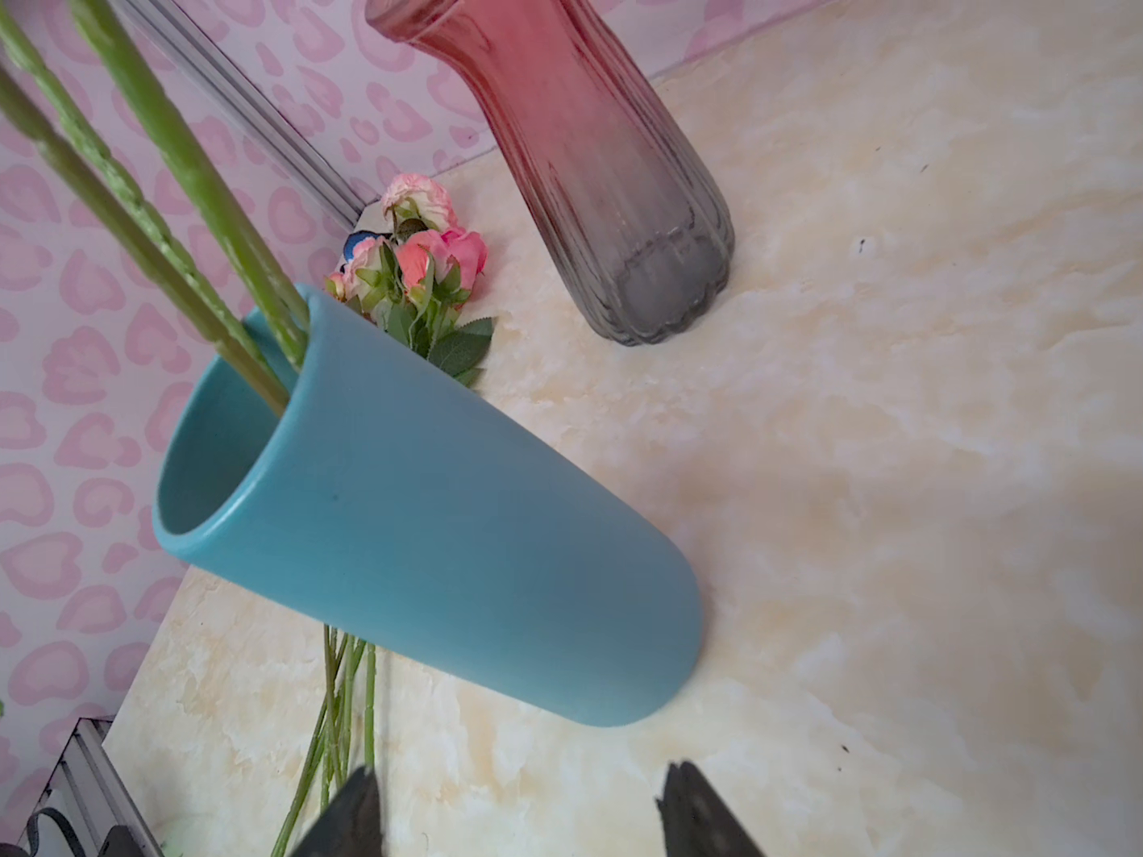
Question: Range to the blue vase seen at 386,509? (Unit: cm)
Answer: About 13.1 centimetres from the camera.

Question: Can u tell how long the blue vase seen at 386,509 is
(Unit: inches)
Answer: It measures roughly 8.6 inches.

